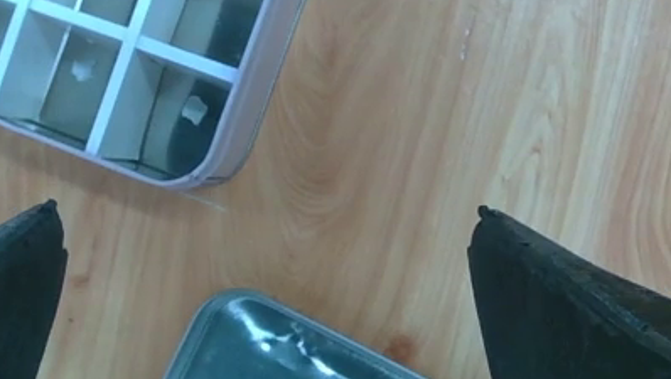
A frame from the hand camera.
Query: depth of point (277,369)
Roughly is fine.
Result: 31 cm.
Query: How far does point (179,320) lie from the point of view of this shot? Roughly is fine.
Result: 31 cm.
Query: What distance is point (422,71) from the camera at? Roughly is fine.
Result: 31 cm.
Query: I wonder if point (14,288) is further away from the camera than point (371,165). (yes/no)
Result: No.
